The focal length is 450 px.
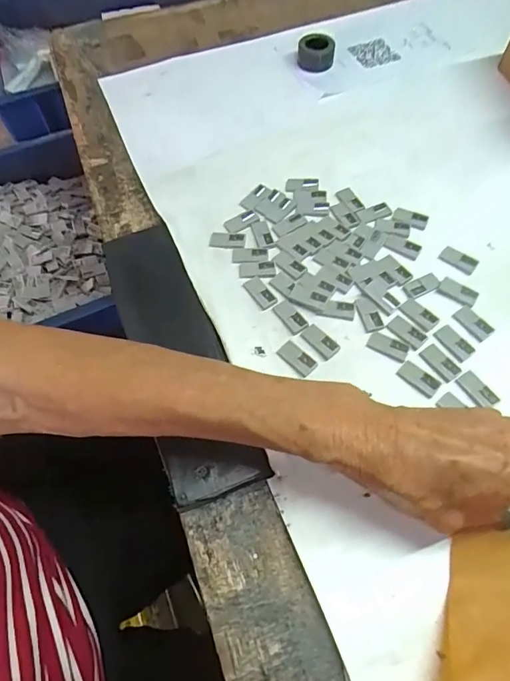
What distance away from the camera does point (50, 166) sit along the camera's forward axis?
0.627 metres

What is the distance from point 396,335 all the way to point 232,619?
20.8cm

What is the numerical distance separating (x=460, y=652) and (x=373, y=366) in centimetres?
16.5

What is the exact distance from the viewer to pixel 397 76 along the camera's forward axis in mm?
457

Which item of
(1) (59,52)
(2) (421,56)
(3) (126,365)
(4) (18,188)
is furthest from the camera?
(4) (18,188)

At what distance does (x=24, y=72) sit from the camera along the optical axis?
2.626 feet

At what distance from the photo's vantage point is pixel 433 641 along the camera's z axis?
0.767 feet

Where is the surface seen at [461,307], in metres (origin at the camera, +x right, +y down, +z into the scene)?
(0.153, -0.025, 0.332)

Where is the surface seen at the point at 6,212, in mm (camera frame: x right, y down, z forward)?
(-326, -167, 584)

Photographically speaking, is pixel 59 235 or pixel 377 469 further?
pixel 59 235

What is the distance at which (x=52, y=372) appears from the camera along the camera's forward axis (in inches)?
8.93

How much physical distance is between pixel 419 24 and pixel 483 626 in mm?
584

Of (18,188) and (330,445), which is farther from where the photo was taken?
(18,188)

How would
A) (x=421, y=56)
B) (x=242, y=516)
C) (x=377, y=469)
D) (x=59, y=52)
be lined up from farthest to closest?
(x=59, y=52)
(x=421, y=56)
(x=242, y=516)
(x=377, y=469)

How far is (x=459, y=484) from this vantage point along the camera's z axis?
0.207 meters

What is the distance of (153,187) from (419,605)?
377 mm

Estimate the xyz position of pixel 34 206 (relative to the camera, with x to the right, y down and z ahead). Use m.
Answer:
(-0.292, -0.177, 0.591)

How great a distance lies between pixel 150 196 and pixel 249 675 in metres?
0.350

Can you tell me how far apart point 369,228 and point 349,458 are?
0.732 ft

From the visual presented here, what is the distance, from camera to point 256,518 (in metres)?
0.268

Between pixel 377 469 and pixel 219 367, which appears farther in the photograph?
pixel 219 367

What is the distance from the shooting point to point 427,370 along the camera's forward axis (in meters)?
0.309

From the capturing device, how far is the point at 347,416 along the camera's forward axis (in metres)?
0.221
